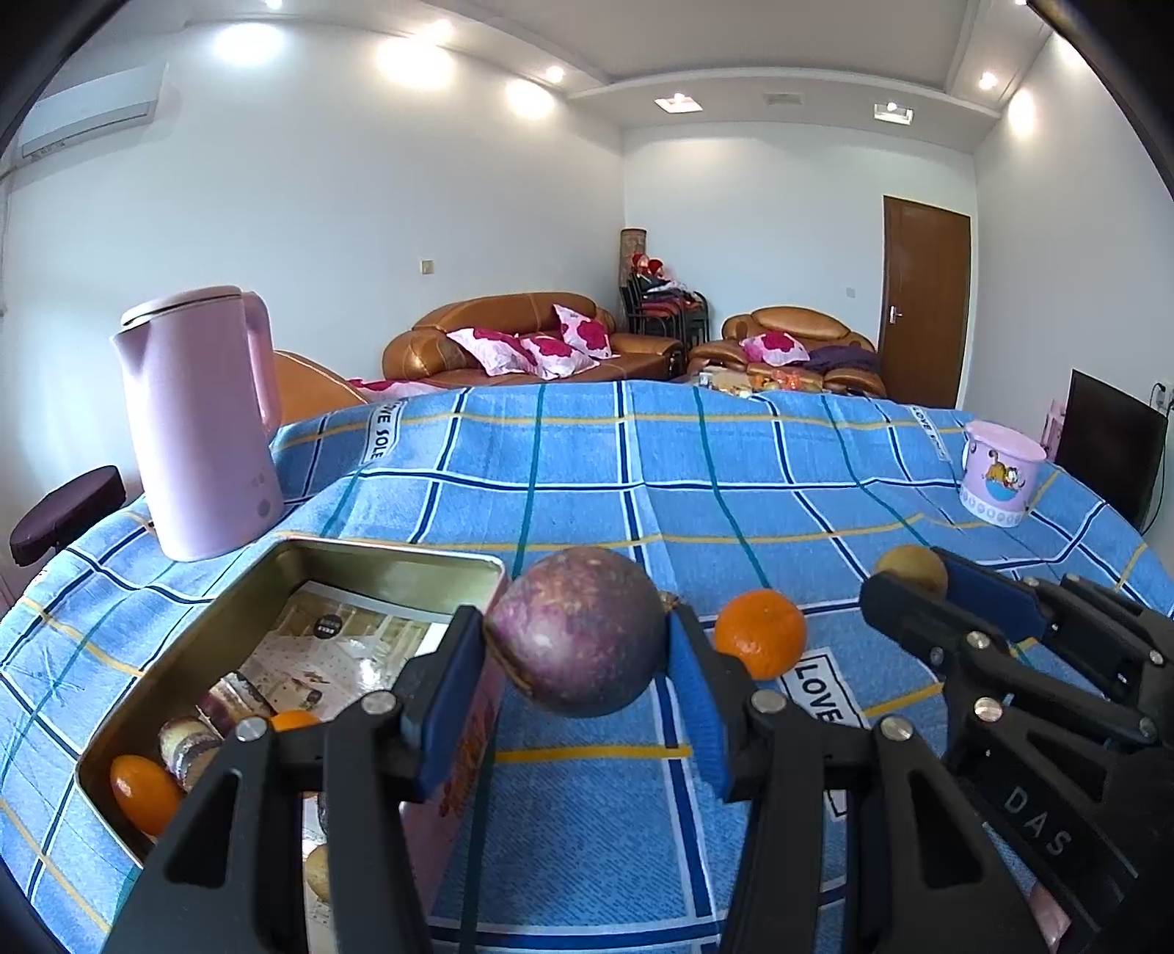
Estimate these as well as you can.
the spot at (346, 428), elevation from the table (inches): 1.6
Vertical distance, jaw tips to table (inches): 2.9
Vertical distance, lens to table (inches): 6.6
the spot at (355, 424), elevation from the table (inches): 1.7
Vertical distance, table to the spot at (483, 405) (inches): 1.9
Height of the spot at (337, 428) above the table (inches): 1.6
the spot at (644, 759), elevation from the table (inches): 0.0
